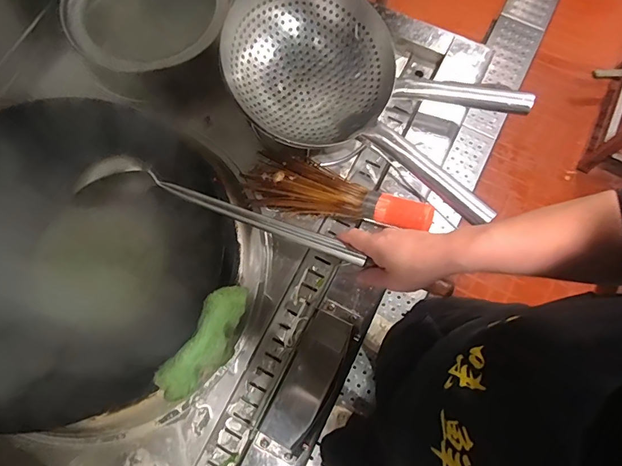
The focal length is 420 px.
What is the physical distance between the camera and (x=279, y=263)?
27.90 inches

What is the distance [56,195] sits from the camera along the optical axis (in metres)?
0.476

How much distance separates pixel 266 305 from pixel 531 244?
15.77 inches

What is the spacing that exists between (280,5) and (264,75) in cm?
11.4

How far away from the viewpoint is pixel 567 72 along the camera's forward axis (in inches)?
73.85

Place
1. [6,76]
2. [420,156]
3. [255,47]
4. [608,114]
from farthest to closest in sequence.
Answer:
[608,114]
[6,76]
[255,47]
[420,156]

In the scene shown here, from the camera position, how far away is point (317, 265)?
697mm

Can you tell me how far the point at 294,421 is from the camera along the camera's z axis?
551mm

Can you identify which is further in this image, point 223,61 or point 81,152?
point 223,61

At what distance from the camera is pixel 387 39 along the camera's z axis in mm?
690

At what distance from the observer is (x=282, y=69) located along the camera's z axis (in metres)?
0.716

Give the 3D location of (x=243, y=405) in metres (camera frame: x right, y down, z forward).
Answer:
(-0.106, 0.267, 0.639)

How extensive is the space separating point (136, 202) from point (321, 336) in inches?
12.16

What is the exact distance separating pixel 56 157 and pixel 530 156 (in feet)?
5.514

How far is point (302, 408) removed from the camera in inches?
21.72

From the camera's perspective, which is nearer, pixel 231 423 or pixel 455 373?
pixel 455 373

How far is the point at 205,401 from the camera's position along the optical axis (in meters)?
0.639

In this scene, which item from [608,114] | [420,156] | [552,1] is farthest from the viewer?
[552,1]

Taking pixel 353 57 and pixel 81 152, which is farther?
pixel 353 57

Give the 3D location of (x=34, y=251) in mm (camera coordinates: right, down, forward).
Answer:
(-291, 19, 427)

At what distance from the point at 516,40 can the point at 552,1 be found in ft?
1.202

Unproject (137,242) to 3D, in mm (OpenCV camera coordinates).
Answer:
(-208, 12, 492)

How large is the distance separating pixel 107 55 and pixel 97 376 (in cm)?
57.7
